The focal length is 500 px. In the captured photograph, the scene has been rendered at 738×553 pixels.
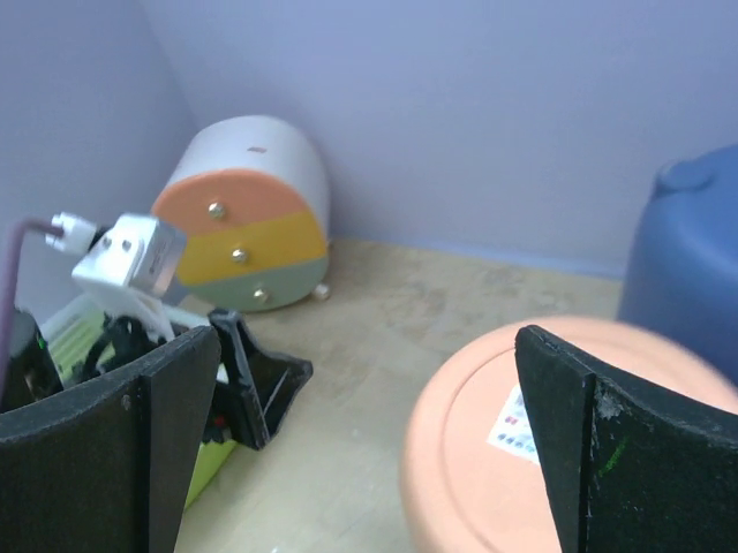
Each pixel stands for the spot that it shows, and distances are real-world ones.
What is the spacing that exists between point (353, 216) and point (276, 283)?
0.200 metres

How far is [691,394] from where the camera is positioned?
0.271 meters

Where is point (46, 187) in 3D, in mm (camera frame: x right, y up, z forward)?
(-450, 125, 691)

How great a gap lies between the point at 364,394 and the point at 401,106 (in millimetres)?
383

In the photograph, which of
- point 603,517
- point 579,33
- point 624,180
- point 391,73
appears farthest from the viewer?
point 391,73

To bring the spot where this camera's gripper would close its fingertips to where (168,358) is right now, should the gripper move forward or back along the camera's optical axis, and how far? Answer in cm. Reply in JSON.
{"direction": "back", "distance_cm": 3.6}

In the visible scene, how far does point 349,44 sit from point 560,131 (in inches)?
11.41

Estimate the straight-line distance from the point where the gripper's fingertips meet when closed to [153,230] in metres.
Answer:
0.182

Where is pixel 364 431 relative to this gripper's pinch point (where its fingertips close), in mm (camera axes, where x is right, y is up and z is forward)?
(-4, -167, 442)

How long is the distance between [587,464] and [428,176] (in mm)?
654

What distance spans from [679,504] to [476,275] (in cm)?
67.5

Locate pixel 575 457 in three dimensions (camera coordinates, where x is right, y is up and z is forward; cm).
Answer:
(4.4, -3.9, 10.5)

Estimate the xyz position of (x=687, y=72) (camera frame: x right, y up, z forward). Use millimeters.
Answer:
(317, 203, 490)

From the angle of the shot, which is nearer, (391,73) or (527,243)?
(391,73)

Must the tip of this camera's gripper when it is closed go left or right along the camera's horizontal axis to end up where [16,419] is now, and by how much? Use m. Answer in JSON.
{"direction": "left", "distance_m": 0.057}

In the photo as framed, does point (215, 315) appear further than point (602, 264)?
No

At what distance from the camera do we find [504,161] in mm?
650

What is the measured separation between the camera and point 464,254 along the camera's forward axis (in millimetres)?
773

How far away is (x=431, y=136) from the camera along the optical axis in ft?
2.227

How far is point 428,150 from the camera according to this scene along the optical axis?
696 millimetres

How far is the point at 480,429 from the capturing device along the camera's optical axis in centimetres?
29.4

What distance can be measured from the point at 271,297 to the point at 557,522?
2.152ft

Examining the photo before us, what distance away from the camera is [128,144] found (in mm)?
786

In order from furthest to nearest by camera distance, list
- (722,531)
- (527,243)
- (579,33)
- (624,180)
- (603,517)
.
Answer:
(527,243) > (624,180) > (579,33) > (603,517) > (722,531)

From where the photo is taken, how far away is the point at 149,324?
289 mm

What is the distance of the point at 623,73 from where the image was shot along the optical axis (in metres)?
0.518

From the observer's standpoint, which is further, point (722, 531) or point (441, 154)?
point (441, 154)
